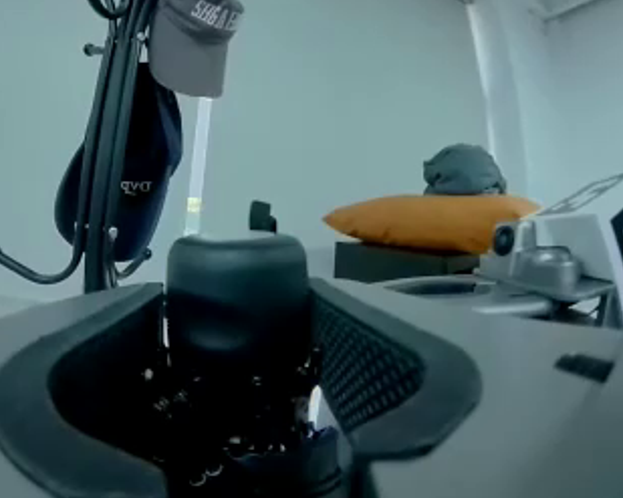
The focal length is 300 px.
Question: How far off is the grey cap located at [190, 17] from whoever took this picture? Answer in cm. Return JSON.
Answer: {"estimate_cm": 26.7}

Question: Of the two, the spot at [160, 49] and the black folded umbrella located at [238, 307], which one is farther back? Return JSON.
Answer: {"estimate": "spot at [160, 49]"}

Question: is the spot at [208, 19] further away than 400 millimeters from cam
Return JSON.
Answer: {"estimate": false}

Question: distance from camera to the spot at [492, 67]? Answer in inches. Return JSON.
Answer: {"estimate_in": 66.8}

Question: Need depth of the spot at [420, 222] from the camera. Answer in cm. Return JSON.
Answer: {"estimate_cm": 73.3}

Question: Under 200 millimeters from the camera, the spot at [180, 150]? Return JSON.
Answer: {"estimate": false}

